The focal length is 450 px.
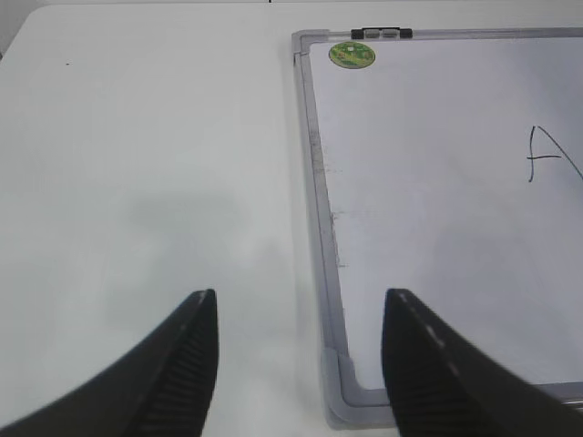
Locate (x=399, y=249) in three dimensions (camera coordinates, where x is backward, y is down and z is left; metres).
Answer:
(-0.364, 0.038, -0.088)

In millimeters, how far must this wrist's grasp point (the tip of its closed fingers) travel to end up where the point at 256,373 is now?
207

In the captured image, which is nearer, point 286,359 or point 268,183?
point 286,359

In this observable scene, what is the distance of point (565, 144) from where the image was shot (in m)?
0.439

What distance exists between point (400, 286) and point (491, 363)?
0.268m

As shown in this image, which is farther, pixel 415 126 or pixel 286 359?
pixel 415 126

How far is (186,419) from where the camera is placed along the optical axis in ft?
0.301

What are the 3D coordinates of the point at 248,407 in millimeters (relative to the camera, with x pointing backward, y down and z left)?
(-295, 134, 28)

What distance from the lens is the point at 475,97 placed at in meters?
0.482

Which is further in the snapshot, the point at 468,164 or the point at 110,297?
the point at 468,164

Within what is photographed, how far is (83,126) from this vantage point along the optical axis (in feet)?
1.508

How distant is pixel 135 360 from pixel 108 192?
35.3 cm

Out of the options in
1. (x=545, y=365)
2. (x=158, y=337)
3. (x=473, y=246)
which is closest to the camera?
(x=158, y=337)

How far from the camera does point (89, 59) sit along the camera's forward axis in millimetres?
530

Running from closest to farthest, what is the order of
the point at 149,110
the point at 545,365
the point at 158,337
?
the point at 158,337 < the point at 545,365 < the point at 149,110

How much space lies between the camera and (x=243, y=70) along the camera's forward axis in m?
0.522

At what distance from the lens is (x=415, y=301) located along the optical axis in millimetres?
108

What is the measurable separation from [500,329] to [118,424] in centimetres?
31.8

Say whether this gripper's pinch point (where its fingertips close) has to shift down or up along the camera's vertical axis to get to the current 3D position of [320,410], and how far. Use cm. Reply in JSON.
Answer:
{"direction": "down", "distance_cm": 10.0}

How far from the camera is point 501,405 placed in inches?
2.69

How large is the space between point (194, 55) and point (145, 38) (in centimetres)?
7.2

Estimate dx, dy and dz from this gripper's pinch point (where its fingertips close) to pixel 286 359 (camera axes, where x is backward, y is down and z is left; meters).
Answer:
(-0.195, 0.074, 0.006)

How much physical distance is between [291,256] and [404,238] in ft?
0.310

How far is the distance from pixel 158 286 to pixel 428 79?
0.359 metres

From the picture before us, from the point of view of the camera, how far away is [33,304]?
0.338 m

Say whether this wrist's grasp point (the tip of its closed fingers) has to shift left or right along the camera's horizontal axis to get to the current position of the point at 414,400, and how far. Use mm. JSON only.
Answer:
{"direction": "right", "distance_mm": 23}

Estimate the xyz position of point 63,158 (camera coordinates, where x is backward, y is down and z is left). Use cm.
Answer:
(-43.1, -4.3, 21.8)
